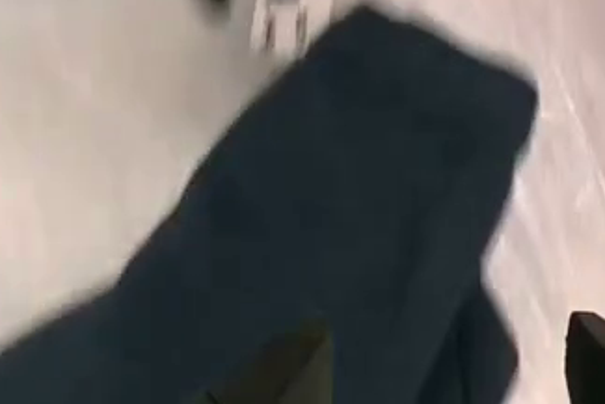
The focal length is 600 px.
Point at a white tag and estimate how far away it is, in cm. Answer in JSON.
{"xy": [291, 15], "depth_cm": 29.2}
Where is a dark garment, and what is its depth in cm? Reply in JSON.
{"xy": [328, 226], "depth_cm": 27.3}
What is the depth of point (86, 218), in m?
0.267
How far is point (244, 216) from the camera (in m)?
0.269
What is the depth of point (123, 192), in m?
0.270
